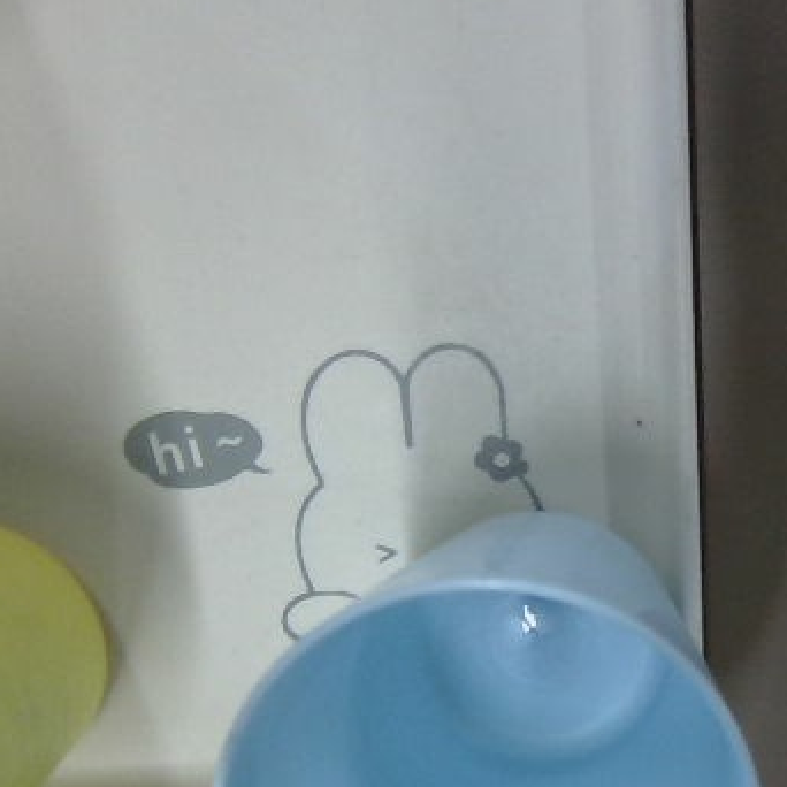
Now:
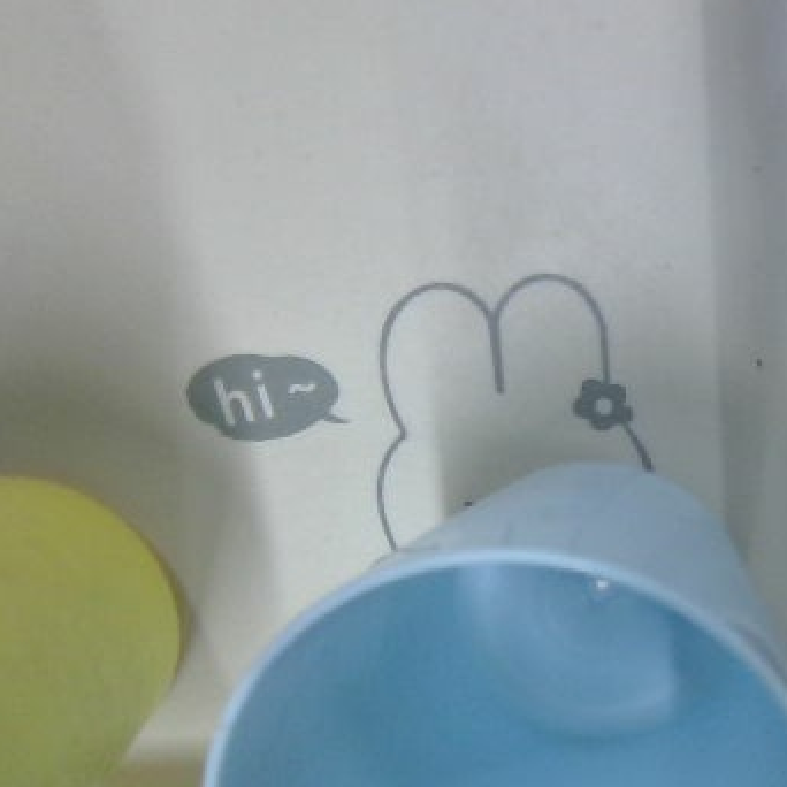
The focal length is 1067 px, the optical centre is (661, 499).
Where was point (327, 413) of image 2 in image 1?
[252, 464]
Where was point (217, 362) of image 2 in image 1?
[153, 417]
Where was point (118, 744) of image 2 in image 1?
[43, 769]
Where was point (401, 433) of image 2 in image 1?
[319, 483]
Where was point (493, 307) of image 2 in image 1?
[404, 371]
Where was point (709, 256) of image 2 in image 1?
[595, 330]
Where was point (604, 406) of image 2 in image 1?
[502, 459]
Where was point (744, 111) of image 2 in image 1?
[623, 207]
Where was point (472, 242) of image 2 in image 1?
[386, 315]
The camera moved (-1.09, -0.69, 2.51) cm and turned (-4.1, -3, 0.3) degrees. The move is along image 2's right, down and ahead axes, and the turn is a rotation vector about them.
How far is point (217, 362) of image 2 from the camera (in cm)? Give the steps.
In image 1: (153, 417)
Lens distortion: small
With the camera's turn undone = (153, 417) rotated by (4.1, 3, -0.3) degrees = (216, 345)
Disparity in y = 345 − 362 = -17 px
Pixels from centre = 345 − 499 = -154 px
Depth = (focal length × move down − pixels from centre × move ahead) / disparity = (1067 × (-0.69) − (-154) × 2.51) / (-17) = (-736.23 − (-386.54)) / (-17) = -349.69 / (-17) = 20.6 cm
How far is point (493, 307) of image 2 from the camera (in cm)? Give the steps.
In image 1: (404, 371)
Lens distortion: small
With the camera's turn undone = (404, 371) rotated by (4.1, 3, -0.3) degrees = (459, 296)
Disparity in x = 459 − 493 = -34 px
Pixels from centre = 459 − 661 = -202 px
Depth = (focal length × move right − pixels from centre × move ahead) / disparity = (1067 × (-1.09) − (-202) × 2.51) / (-34) = (-1163.03 − (-507.02)) / (-34) = -656.01 / (-34) = 19.3 cm
